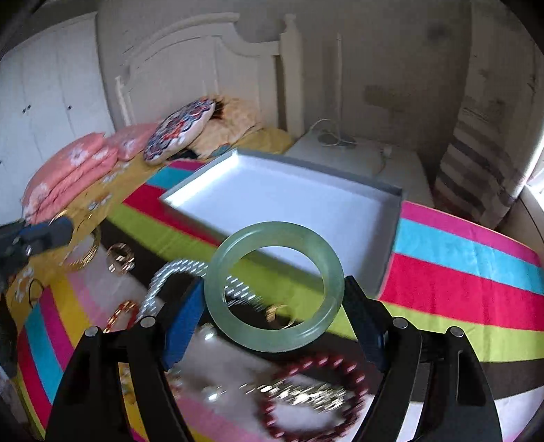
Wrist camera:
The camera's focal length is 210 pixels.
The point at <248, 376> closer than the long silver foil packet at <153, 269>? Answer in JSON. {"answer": null}
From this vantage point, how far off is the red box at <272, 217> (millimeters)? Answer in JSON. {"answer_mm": null}
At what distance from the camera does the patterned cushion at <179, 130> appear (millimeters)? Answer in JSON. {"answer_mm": 674}
